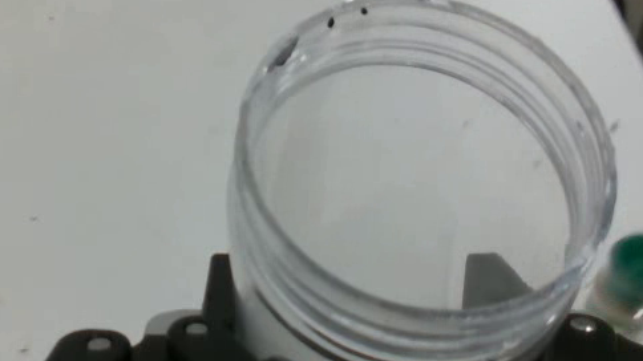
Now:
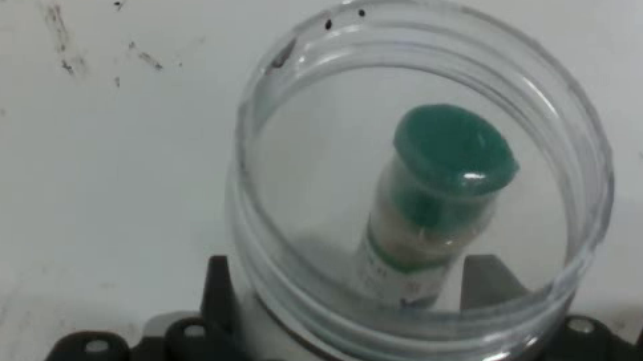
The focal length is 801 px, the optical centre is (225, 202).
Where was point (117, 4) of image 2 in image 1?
[22, 352]
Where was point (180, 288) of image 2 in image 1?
out of view
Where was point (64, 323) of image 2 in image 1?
out of view
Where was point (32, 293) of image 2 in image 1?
out of view
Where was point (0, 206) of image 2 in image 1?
out of view
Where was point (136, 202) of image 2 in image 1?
out of view
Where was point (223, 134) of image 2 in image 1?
out of view
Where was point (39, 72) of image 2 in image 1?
out of view
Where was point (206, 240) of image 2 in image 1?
out of view
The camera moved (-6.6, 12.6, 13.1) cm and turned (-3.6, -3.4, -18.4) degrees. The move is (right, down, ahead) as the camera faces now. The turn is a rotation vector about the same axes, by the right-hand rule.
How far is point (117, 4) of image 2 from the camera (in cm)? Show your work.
Match in image 1: (22, 352)
Lens distortion: small
Without the rotation = (22, 352) rotated by (3.6, 3.4, 18.4) degrees = (44, 237)
Disparity in y = 237 − 4 = 233 px
Pixels from centre = 237 − 202 = 35 px
Depth = (focal length × move down − pixels from centre × move ahead) / disparity = (801 × 12.6 − 35 × 13.1) / 233 = (10092.6 − 458.5) / 233 = 9634.1 / 233 = 41.3 cm
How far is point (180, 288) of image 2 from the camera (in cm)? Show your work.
Match in image 1: out of view, so can't triangulate
Depth ≈ 31.8 cm
